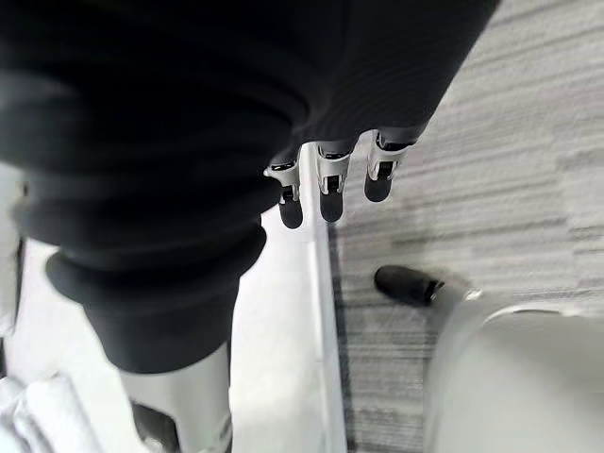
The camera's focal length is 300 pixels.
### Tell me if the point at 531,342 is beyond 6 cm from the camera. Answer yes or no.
yes

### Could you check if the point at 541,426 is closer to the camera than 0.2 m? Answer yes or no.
yes

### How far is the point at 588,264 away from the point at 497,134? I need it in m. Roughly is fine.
0.27 m

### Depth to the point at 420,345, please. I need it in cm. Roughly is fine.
58 cm

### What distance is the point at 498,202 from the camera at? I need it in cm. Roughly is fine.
54 cm

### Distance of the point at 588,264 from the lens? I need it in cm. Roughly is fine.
49 cm

